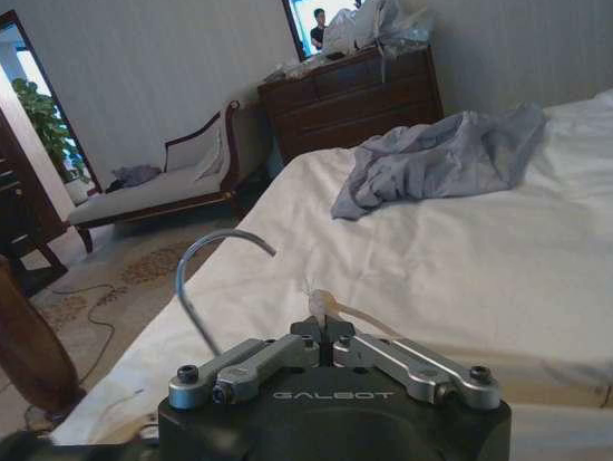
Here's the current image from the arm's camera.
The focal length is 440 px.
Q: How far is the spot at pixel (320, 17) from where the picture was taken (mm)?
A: ~3151 mm
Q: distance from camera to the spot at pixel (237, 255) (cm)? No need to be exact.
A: ~97 cm
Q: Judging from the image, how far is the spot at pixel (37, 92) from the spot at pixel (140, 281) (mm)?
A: ~3559 mm
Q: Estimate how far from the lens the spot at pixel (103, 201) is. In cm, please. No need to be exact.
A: ~352 cm
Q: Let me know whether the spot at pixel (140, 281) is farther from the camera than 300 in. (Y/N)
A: N
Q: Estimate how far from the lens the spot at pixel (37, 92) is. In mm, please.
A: ~4931 mm
